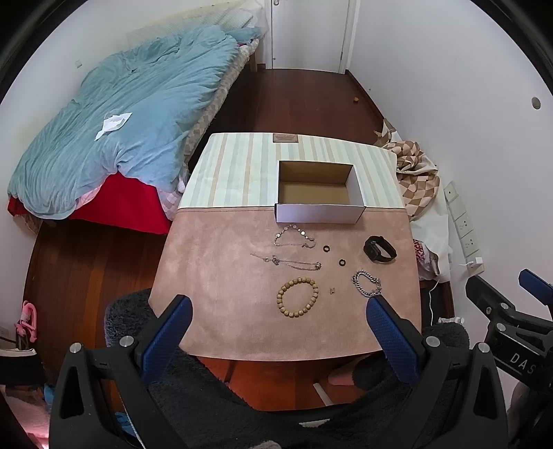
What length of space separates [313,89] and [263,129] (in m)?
0.86

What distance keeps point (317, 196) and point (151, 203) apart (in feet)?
1.65

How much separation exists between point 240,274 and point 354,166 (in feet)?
1.12

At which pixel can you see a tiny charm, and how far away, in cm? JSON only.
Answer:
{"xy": [332, 290], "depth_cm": 38.5}

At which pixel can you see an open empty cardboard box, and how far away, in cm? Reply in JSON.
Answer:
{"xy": [319, 191], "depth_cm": 49.5}

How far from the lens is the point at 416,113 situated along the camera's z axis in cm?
91.6

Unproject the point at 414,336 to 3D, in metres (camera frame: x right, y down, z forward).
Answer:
(0.058, 0.044, 0.069)

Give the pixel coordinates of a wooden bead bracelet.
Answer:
[297, 297]

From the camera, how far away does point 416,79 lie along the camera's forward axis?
31.63 inches

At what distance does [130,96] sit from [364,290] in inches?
43.95

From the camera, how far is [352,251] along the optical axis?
42.7 centimetres

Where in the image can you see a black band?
(380, 249)

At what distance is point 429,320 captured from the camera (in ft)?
2.33

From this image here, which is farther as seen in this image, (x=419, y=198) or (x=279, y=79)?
(x=279, y=79)

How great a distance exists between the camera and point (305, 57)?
1792 millimetres

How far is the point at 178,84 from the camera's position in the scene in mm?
572

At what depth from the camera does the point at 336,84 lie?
69.22 inches

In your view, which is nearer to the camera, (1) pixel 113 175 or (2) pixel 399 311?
(2) pixel 399 311

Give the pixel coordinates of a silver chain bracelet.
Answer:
[366, 283]

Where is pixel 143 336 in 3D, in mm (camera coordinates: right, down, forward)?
(-56, 43, 68)

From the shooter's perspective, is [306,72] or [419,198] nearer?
[419,198]

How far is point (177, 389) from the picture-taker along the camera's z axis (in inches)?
9.21

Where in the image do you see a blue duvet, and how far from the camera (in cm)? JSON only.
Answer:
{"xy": [114, 131], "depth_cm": 40.1}
